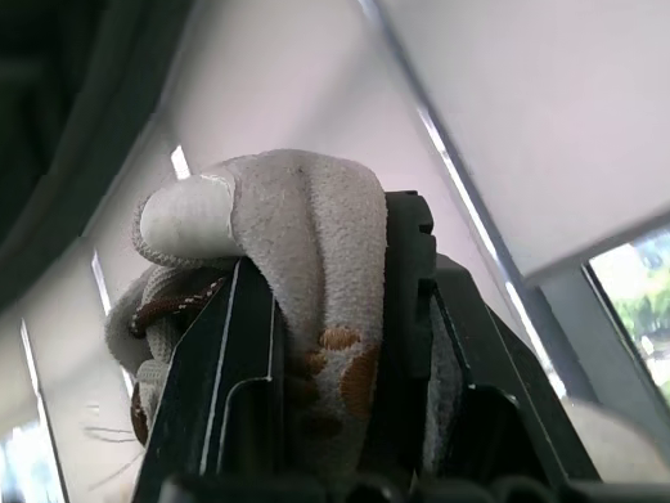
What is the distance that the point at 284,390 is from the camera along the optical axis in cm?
6.9

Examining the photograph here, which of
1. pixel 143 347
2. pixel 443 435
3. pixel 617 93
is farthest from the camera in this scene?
pixel 617 93

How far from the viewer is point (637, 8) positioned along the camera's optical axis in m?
0.866

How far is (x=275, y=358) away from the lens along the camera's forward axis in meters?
0.063

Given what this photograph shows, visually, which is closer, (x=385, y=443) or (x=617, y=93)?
(x=385, y=443)

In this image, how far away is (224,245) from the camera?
0.264ft

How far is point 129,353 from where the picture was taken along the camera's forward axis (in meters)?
0.100

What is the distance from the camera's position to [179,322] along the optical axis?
8.9 centimetres

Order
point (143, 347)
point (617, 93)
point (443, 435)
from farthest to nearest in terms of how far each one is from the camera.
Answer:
1. point (617, 93)
2. point (143, 347)
3. point (443, 435)

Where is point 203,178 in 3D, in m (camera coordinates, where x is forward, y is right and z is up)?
(0.088, -0.024, 0.013)

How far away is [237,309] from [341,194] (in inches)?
0.97

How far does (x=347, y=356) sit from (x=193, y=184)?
0.140ft

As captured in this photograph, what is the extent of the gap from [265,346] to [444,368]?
24 mm

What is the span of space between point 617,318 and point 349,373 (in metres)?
1.182

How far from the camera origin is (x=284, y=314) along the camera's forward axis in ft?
0.228

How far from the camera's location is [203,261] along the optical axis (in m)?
0.087

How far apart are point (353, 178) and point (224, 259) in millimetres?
26

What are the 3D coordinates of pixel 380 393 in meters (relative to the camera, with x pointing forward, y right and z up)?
(0.071, 0.006, -0.020)

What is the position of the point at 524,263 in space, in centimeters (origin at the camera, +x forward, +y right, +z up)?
(110.4, 40.9, -2.5)

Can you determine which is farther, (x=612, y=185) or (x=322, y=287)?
(x=612, y=185)

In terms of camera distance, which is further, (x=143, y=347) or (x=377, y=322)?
(x=143, y=347)

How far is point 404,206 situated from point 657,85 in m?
0.991

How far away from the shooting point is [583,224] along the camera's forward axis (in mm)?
1006
